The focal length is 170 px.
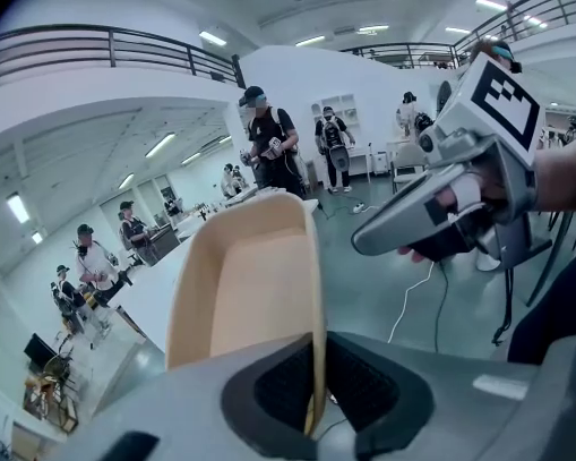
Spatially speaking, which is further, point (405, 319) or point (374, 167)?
point (374, 167)

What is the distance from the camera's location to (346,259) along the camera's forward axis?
4.844 feet

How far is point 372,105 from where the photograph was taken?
2.971 m

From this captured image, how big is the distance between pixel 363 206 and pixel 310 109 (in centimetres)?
265.8

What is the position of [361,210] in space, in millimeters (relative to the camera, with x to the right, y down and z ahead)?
(1030, -307, 2281)

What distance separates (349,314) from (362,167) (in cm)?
352.4

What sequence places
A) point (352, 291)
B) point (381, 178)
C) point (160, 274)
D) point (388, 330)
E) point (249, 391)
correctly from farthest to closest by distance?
1. point (381, 178)
2. point (352, 291)
3. point (388, 330)
4. point (160, 274)
5. point (249, 391)

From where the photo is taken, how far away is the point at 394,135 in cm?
309.6

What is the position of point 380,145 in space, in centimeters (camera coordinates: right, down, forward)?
(197.4, -194.0, 329.2)

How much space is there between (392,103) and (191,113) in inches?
171.74

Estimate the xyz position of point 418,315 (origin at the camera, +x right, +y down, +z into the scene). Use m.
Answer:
(0.772, 0.498, 0.764)

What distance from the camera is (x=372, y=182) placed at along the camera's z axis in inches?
126.56

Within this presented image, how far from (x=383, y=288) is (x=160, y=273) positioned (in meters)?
1.301

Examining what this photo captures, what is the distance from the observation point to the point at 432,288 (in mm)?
866

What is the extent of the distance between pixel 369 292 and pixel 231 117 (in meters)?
3.995

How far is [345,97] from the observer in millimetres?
3086

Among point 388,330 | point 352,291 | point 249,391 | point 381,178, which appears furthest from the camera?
point 381,178

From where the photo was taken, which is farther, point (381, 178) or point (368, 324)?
point (381, 178)

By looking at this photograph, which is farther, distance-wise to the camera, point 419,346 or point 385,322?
point 385,322

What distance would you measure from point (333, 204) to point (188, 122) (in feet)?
13.587

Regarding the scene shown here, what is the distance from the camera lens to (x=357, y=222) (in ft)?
6.629

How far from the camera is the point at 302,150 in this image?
3.865m

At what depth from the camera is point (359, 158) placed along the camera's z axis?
3529 millimetres
